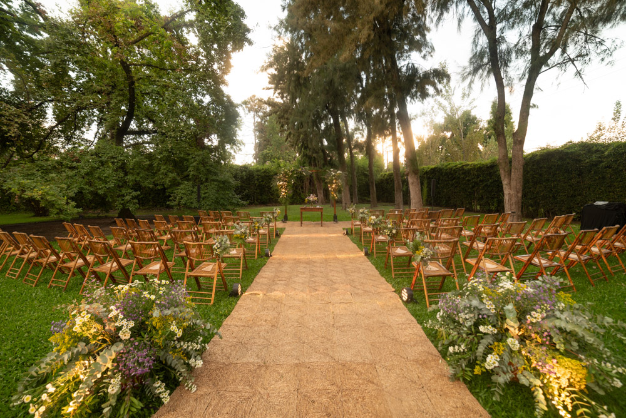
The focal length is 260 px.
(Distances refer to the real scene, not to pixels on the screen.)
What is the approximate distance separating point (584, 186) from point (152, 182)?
1704 centimetres

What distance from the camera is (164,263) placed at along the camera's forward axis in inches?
151

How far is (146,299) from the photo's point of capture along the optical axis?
218 centimetres

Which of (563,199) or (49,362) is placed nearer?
(49,362)

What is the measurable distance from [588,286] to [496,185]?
413 inches

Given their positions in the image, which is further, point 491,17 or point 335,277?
point 491,17

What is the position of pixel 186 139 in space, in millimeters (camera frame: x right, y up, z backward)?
(-5686, 3131, -11523)

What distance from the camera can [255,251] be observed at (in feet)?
22.4

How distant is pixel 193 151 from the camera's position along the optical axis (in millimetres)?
11609

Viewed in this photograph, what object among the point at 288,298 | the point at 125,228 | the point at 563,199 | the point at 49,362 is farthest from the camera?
the point at 563,199

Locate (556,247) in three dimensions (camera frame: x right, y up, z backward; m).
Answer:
(3.70, -0.59, -3.91)

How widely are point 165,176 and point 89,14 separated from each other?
6.19 meters

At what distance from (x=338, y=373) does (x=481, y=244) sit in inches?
177

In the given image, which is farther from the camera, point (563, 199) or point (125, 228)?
point (563, 199)

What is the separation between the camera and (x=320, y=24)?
412 inches

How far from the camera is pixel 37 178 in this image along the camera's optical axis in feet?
25.7

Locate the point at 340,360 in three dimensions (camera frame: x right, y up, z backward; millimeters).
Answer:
(258, -1438, -2434)

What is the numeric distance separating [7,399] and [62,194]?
27.1ft

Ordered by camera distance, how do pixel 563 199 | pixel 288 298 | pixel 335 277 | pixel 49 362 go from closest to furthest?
1. pixel 49 362
2. pixel 288 298
3. pixel 335 277
4. pixel 563 199

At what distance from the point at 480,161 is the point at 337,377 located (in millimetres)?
15412

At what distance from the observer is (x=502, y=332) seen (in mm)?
2080

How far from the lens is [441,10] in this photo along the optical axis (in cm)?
917

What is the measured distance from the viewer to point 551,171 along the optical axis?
1019 centimetres
